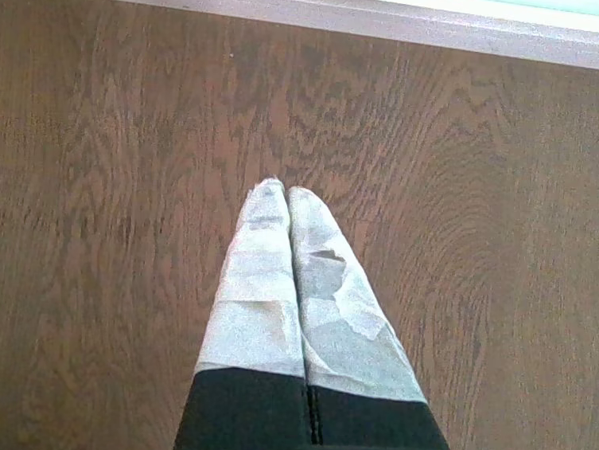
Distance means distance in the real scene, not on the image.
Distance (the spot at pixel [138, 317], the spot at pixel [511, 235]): 45cm
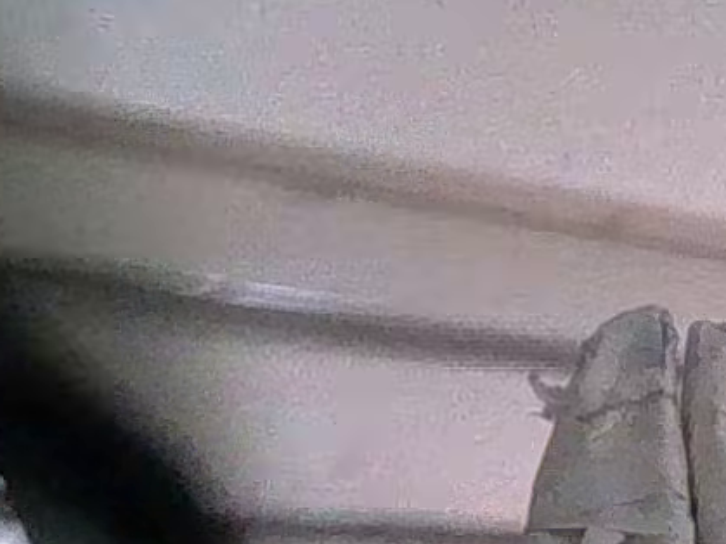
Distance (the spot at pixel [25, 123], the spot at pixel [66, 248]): 2cm
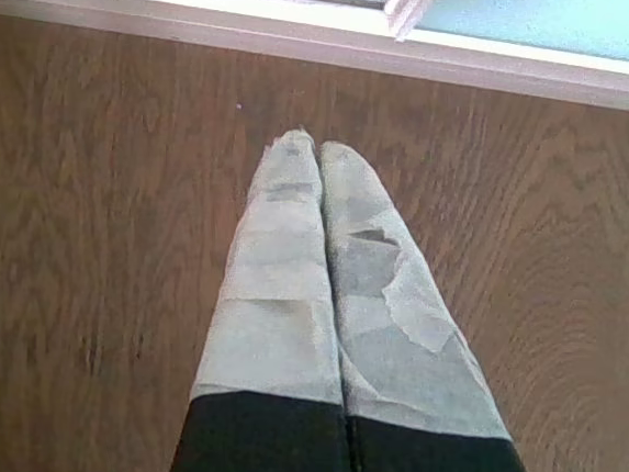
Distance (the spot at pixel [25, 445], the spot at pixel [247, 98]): 34cm
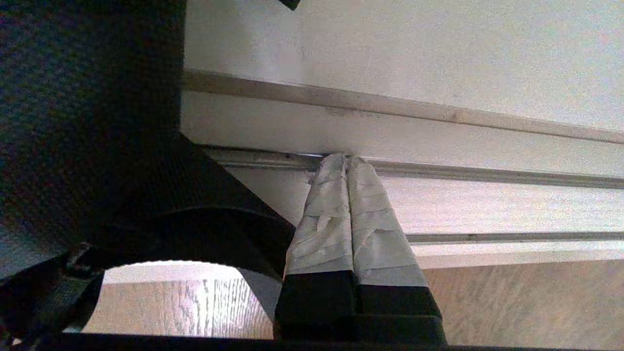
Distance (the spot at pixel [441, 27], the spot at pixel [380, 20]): 3cm
